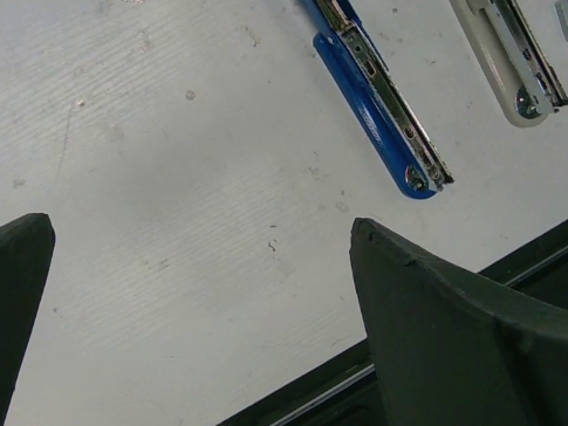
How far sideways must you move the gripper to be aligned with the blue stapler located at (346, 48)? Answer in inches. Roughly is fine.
Right: 4 inches.

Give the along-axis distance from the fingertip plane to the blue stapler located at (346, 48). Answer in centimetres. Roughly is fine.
~21 centimetres.

